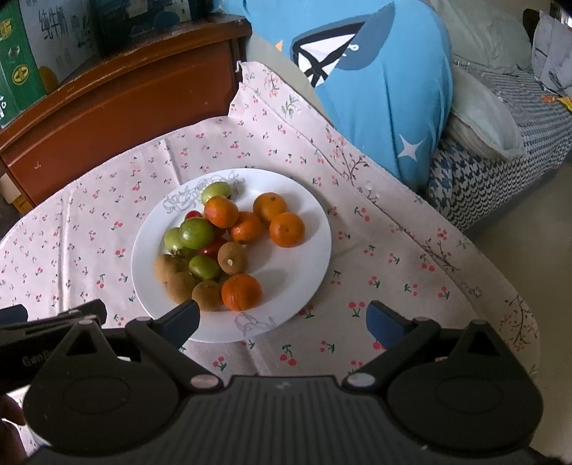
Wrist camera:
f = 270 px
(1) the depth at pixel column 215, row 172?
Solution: 320 millimeters
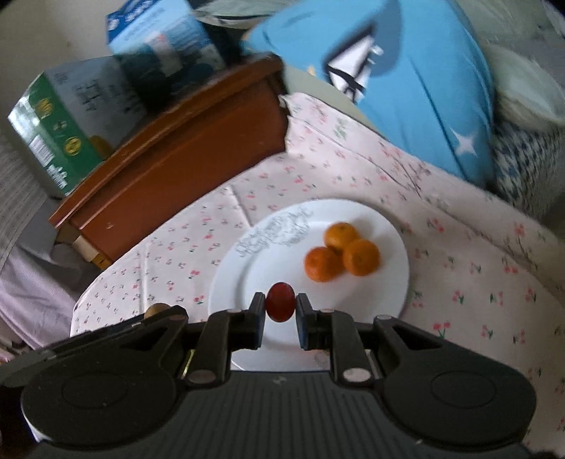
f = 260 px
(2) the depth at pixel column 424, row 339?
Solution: 69 millimeters
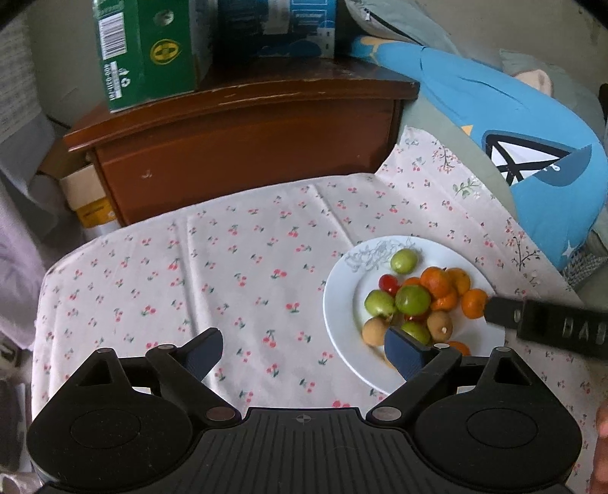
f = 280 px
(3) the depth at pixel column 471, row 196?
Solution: 317 millimeters
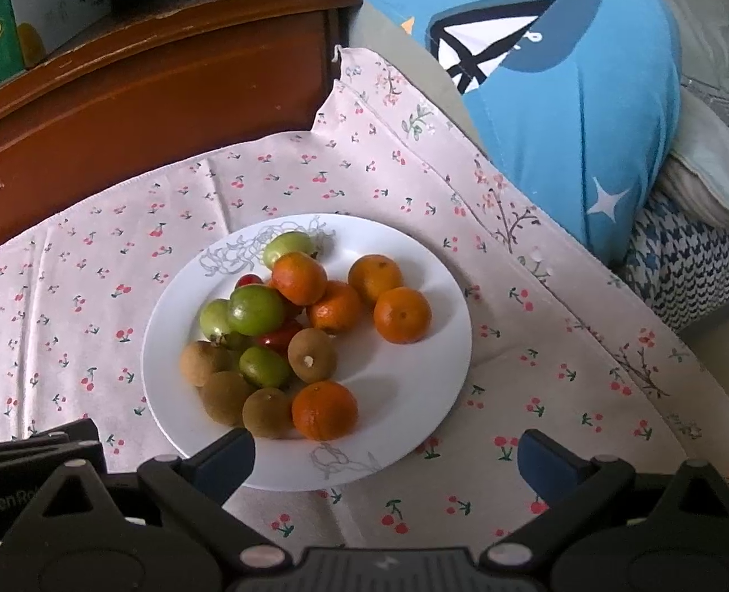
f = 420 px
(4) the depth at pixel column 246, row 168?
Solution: 392 millimeters
